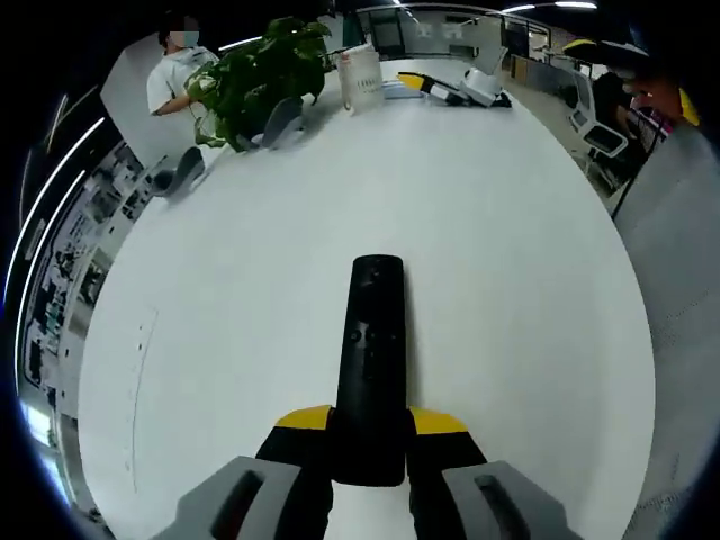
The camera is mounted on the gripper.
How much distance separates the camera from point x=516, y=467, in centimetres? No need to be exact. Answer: It's about 10 cm away.
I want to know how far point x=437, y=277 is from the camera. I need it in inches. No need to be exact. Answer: 7 in.
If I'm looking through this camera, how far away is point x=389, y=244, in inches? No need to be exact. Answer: Approximately 8 in.
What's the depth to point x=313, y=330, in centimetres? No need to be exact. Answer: Its depth is about 17 cm.
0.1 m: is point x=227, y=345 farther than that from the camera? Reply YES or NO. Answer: YES
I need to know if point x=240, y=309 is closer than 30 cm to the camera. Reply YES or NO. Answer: YES
